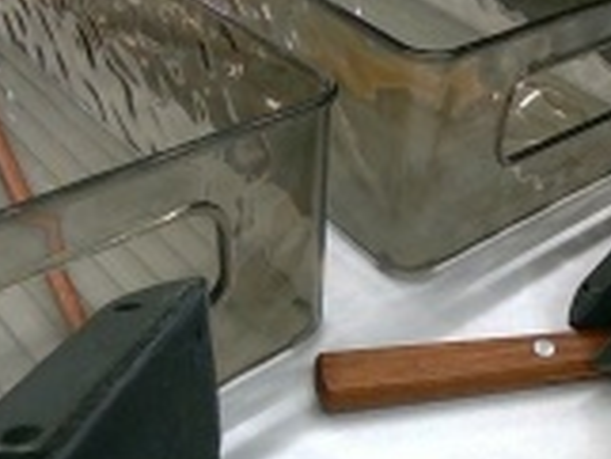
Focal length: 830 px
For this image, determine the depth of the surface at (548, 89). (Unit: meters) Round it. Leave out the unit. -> 0.35
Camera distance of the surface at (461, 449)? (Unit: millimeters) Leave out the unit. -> 205
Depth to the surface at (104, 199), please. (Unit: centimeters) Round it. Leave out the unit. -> 16
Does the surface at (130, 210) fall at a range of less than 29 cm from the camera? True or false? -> true
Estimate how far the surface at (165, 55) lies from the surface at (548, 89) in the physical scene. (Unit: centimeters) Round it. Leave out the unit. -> 17
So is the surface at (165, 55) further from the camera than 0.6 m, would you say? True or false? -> false
